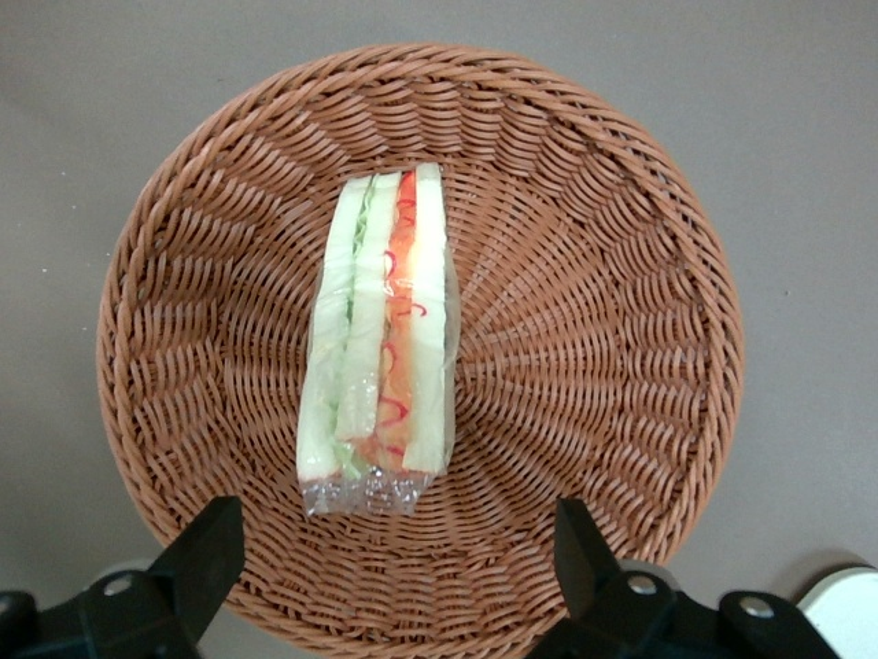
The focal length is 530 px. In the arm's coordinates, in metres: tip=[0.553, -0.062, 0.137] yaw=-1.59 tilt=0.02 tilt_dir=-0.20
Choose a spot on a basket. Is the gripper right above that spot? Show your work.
Basket: pixel (601, 360)
Spot straight below the gripper: (404, 496)
Gap right in the image ≈ 0.098 m
Gap up in the image ≈ 0.022 m
Image right, in the arm's axes = (cos(yaw), sin(yaw)) = (cos(-1.59), sin(-1.59)) = (-0.019, -1.000)
Image up, in the arm's axes = (-sin(yaw), cos(yaw)) = (1.000, -0.019)
Move = gap right × image right + gap up × image up = 0.098 × (-0.019, -1.000) + 0.022 × (1.000, -0.019) = (0.020, -0.098) m
New position = tip + move = (0.553, -0.062) + (0.020, -0.098) = (0.573, -0.160) m
Distance to move = √(0.020² + (-0.098)²) = 0.100 m
Lined up (within 0.02 m)? 0.100 ≥ 0.02, so no
